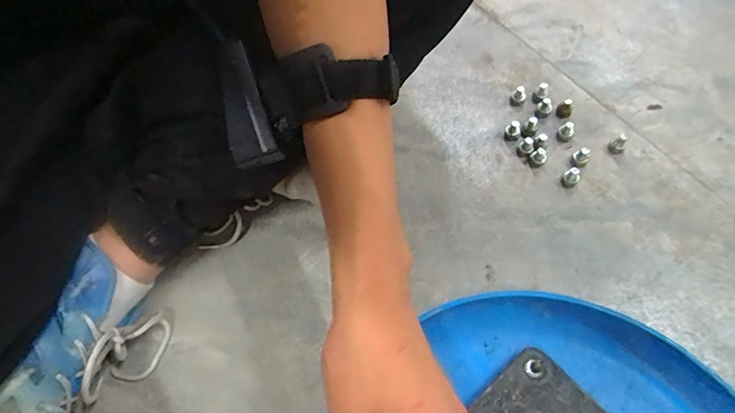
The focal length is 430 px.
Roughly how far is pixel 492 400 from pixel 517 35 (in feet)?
1.28

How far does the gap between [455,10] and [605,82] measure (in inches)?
8.74

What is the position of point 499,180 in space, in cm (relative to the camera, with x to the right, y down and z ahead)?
(12.1, -2.4, 39.7)

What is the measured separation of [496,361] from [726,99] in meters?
0.35

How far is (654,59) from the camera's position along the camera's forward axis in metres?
0.46

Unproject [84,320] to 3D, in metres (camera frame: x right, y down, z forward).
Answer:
(-0.194, 0.078, 0.297)

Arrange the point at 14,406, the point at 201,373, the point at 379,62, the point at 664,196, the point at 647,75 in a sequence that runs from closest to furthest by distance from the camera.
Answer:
the point at 379,62 → the point at 14,406 → the point at 201,373 → the point at 664,196 → the point at 647,75

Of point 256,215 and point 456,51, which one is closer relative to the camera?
point 256,215

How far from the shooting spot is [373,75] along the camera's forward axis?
0.757 feet

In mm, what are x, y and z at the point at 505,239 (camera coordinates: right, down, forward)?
(117, 28, 366)

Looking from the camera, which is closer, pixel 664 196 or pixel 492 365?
pixel 492 365

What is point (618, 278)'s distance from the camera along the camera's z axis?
343mm

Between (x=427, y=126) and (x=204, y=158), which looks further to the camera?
(x=427, y=126)

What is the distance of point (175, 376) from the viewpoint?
329 mm

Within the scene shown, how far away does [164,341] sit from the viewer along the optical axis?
34.2 centimetres

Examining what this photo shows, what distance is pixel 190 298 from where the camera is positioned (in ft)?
1.18

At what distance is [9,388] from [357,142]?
0.859 feet

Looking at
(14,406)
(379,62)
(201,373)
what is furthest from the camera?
(201,373)

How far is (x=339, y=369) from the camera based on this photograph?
0.706ft

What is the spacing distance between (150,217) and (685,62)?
525 mm

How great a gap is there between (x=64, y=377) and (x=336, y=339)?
20.0 centimetres

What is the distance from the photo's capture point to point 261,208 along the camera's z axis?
0.39m

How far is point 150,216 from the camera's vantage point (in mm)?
306
